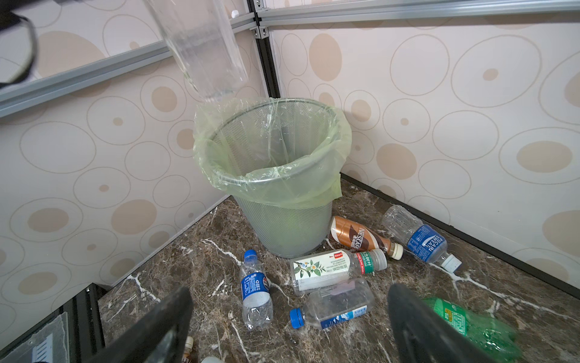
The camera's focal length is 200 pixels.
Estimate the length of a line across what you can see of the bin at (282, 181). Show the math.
Physical size ≈ 34.8 cm
Opposite edges: (272, 99), (272, 252)
Apparent size = 252 - 99 = 153 px
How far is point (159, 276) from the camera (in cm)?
53.7
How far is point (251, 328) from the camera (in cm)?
39.4
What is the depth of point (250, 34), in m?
0.605
